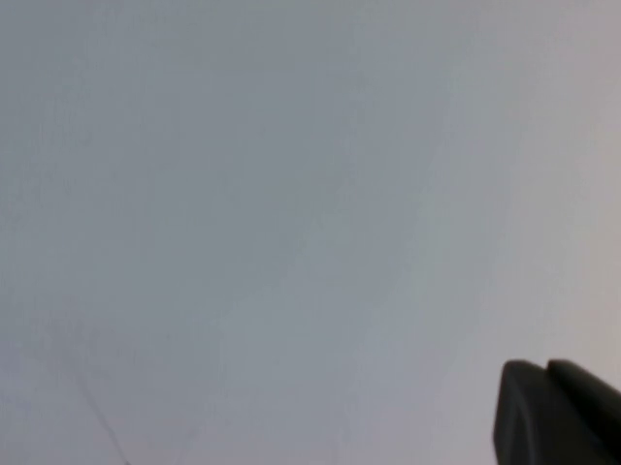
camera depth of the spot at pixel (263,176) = 37.5 cm.
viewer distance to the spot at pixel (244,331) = 38.9 cm.
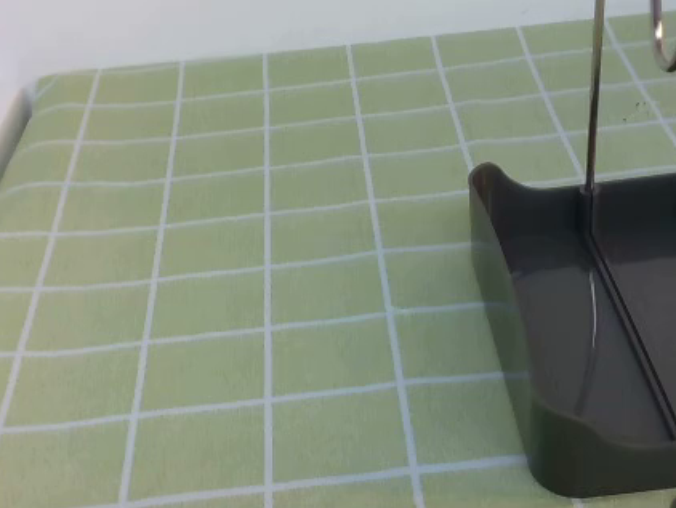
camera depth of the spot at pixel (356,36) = 59.3 cm.
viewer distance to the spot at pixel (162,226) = 45.6 cm.
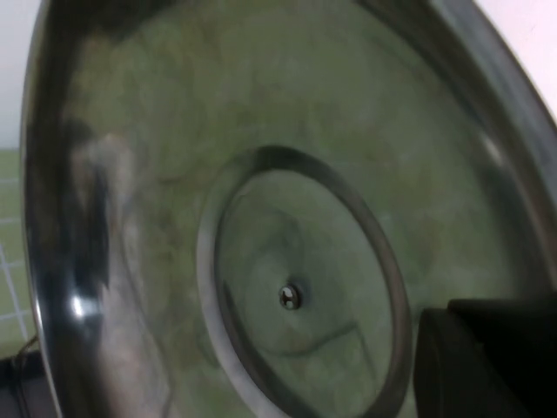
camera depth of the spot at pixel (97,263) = 24.2 cm.
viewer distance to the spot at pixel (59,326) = 23.7 cm.
